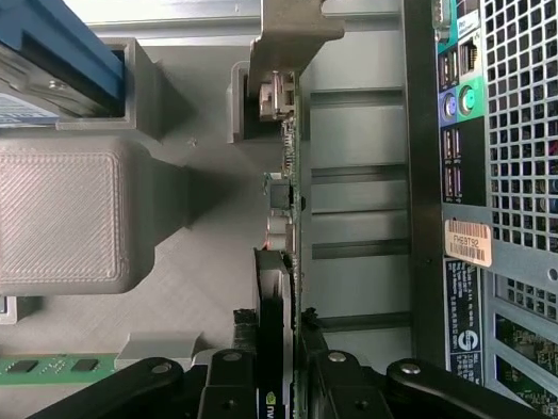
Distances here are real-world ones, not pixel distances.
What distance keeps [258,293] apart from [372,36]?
154mm

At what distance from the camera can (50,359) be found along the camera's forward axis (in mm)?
204

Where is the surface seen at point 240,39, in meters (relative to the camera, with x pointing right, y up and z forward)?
(-0.020, 0.089, 0.216)

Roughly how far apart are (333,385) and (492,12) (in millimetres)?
152

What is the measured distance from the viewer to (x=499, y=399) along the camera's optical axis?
3.56 inches

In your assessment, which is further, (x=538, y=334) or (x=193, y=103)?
(x=193, y=103)

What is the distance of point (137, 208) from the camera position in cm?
7.8

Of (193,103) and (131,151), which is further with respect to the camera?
(193,103)

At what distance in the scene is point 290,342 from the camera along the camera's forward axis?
13.4 cm

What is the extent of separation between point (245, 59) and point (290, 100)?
8.8 cm

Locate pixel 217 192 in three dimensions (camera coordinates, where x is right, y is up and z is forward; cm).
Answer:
(-3.2, 0.9, 21.6)

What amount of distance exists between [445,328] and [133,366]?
0.169m

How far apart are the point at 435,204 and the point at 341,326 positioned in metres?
0.081

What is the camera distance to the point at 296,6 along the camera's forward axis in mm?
104

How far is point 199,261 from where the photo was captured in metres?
0.217

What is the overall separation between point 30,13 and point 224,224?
0.450ft

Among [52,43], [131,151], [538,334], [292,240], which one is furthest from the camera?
[538,334]

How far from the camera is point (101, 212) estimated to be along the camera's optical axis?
0.073 metres

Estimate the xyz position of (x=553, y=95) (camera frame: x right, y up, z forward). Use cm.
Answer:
(8.9, 3.7, 13.8)

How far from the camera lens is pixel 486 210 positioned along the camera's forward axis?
0.177 m

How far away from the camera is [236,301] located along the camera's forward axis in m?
0.220

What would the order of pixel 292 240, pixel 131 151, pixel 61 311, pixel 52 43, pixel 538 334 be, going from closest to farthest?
pixel 131 151 → pixel 52 43 → pixel 292 240 → pixel 538 334 → pixel 61 311

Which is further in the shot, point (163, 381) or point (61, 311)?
point (61, 311)
